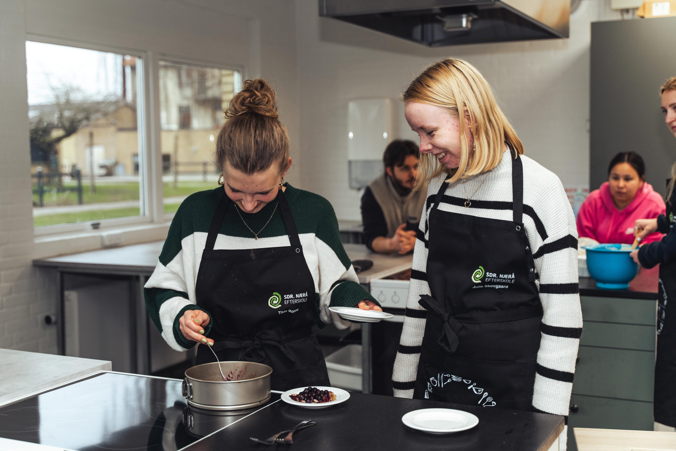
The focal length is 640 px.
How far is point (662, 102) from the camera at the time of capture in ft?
8.16

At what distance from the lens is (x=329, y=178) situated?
6.20m

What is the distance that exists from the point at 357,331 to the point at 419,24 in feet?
6.82

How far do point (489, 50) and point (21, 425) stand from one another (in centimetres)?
494

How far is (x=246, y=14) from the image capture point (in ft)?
18.3

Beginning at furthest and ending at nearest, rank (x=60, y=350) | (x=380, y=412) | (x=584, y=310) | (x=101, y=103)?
1. (x=101, y=103)
2. (x=60, y=350)
3. (x=584, y=310)
4. (x=380, y=412)

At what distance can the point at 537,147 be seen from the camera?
17.4 ft

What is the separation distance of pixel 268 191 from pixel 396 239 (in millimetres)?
2013

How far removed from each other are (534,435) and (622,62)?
3.79 m

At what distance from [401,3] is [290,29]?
14.2 ft

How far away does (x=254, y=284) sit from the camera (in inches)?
66.2

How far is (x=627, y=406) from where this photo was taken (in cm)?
258

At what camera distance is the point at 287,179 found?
237 inches

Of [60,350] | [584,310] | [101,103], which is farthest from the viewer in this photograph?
[101,103]

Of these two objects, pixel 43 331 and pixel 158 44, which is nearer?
pixel 43 331

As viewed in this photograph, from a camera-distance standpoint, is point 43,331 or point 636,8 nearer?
point 43,331

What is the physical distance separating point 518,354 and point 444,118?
60 centimetres

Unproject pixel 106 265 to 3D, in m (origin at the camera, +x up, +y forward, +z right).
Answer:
(-0.22, 3.48, -1.27)

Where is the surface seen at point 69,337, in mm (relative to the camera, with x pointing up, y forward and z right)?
(-662, 3771, -1590)

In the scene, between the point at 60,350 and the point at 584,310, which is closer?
the point at 584,310

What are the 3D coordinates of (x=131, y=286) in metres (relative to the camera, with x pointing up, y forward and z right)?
(-0.38, 3.98, -1.29)

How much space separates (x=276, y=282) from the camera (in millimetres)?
1687

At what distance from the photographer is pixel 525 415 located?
1267 millimetres
